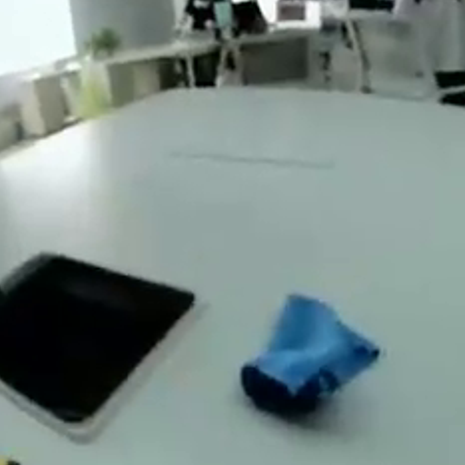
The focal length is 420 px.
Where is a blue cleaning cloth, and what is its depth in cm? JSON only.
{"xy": [314, 352], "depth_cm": 25.2}
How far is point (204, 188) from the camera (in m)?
0.572
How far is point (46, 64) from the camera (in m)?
4.211
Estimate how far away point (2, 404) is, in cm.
27.9
